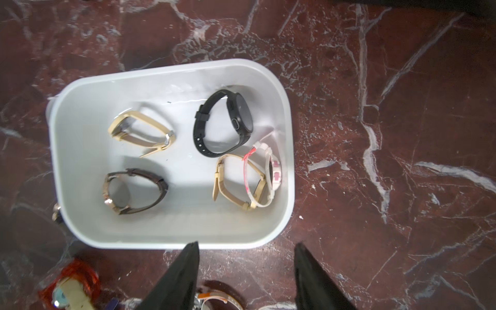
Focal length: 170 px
Give me the depth of the black watch near (222, 123). In m, please.
0.222 m
Please tell me the depth of the white-and-pink watch near (274, 172) as seen from the camera. In m, please.
0.182 m
Whats the length of the white storage box
In m, please.
0.247 m
How far away from the viewer does the white storage box sit? In m, please.
0.174 m
